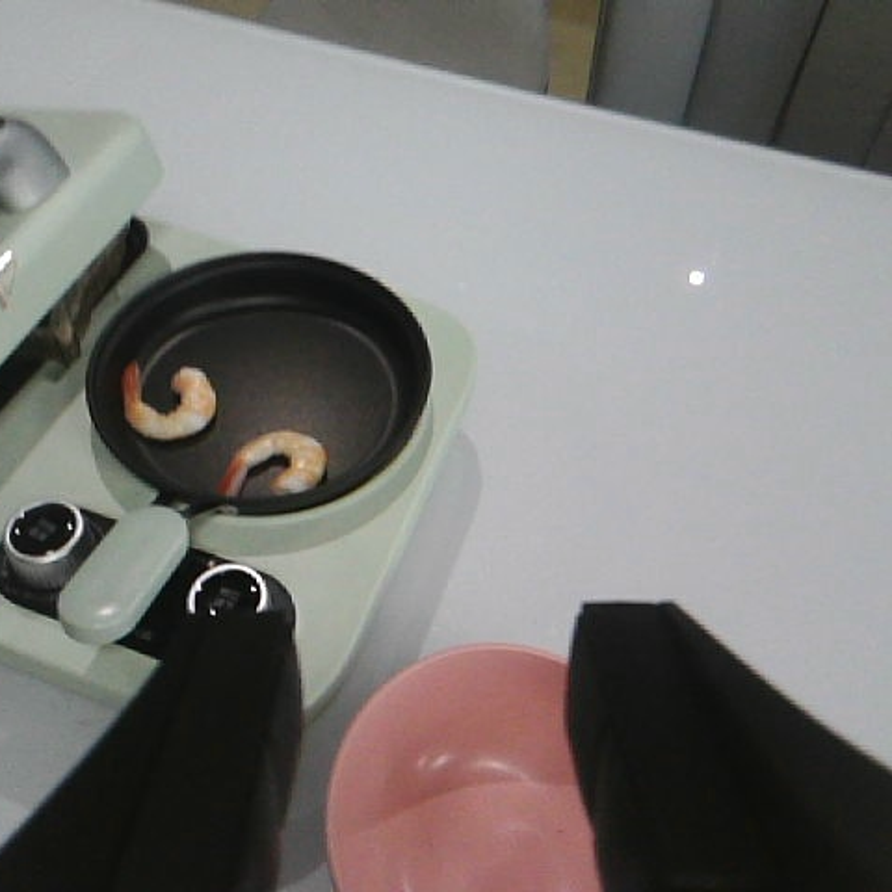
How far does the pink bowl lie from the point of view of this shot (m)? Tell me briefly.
0.377 m from the camera.
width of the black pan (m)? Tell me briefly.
Roughly 0.161 m.
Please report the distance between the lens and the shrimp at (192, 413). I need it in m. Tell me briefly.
The depth is 0.442 m.
